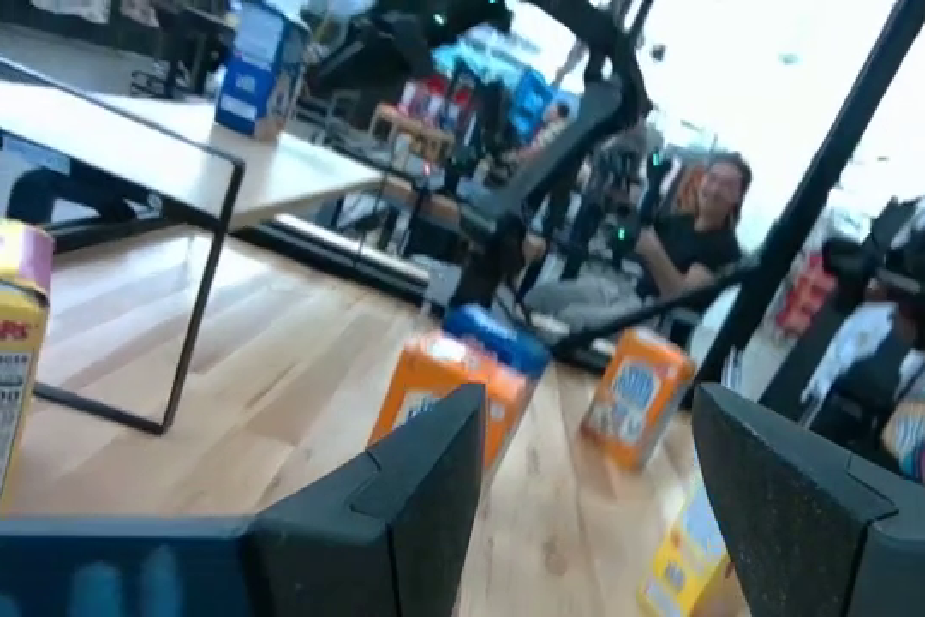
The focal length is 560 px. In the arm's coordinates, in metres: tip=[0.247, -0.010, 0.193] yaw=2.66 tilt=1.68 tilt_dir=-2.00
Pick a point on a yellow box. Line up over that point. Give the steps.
Yellow box: at (23, 242)
Going straight down, the gripper lands: below the image
Error right in the image ≈ -0.227 m
Error up in the image ≈ 0.135 m
Image right, in the arm's axes = (cos(yaw), sin(yaw)) = (cos(2.66), sin(2.66)) = (-0.886, 0.463)
Image up, in the arm's axes = (-sin(yaw), cos(yaw)) = (-0.463, -0.886)
Move = error right * image right + error up * image up = -0.227 * (-0.886, 0.463) + 0.135 * (-0.463, -0.886) = (0.139, -0.225) m
Goal = tip + move = (0.247, -0.010) + (0.139, -0.225) = (0.386, -0.235) m
Distance to move = sqrt(0.139^2 + (-0.225)^2) = 0.264 m
Lined up before moving (within 0.02 m)? 0.264 >= 0.02, so no
